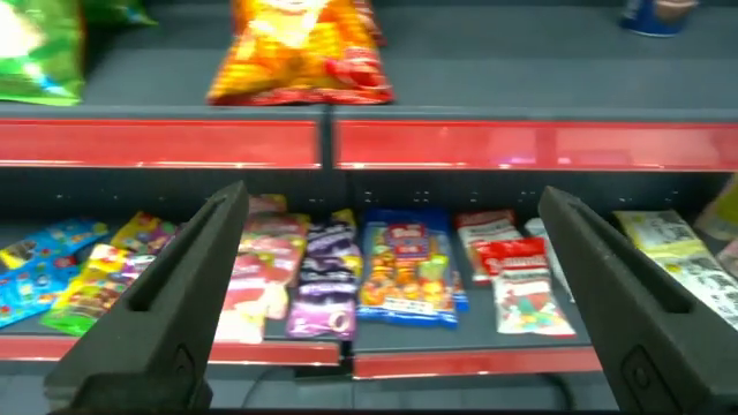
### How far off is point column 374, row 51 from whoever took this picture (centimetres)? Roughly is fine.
29 cm or so.

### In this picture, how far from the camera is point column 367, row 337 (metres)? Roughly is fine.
It's roughly 0.53 m from the lens.

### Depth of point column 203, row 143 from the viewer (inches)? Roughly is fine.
Depth: 11 in.

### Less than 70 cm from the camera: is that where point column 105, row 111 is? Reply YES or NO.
YES

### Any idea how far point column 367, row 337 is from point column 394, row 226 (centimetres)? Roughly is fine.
approx 18 cm

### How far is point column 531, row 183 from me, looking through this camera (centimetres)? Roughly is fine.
Around 65 cm.

